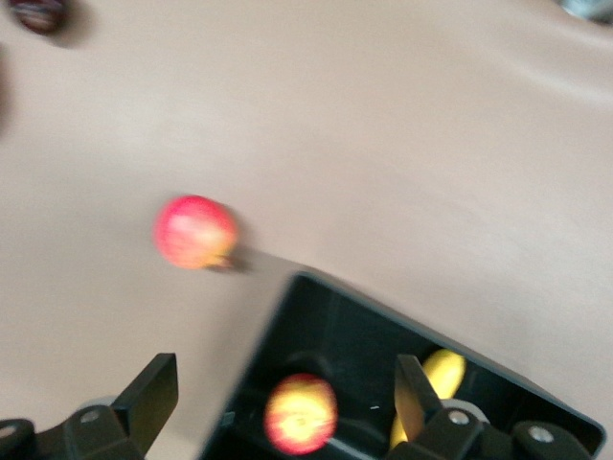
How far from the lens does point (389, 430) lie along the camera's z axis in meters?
0.44

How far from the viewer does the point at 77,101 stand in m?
0.43

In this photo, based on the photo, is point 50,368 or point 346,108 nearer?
point 346,108

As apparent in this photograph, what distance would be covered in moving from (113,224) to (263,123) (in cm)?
21.6

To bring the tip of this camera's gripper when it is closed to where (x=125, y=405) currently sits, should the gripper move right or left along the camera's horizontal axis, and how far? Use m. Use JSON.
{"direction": "left", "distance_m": 0.047}

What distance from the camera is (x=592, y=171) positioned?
0.41 metres

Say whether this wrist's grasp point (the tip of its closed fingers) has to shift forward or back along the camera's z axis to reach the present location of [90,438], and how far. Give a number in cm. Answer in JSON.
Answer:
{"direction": "back", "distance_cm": 7.0}

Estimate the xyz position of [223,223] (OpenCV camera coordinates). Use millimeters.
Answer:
(-88, -11, 380)

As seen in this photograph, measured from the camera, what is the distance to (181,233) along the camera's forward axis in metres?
0.36

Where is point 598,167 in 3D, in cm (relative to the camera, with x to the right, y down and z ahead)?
(32.3, -7.5, 41.2)

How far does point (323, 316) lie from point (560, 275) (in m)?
0.28

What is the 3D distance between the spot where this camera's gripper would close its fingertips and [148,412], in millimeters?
59

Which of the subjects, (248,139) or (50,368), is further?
(50,368)

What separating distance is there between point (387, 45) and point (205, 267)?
1.077 feet

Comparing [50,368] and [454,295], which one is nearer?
[454,295]

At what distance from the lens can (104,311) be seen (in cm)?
44.9

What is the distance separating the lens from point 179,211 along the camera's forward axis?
0.37 meters

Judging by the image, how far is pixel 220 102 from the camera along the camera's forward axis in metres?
0.42

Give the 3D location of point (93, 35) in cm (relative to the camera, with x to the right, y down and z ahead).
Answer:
(-25.0, -22.9, 42.5)

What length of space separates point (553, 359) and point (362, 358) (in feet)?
0.73

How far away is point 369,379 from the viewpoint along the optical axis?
0.44 m

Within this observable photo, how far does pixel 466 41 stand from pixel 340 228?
0.25 metres

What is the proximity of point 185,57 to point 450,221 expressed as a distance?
35.7 cm

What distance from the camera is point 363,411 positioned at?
441mm

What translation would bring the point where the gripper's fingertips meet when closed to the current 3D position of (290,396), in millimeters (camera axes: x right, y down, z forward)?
(-9, 103, 213)
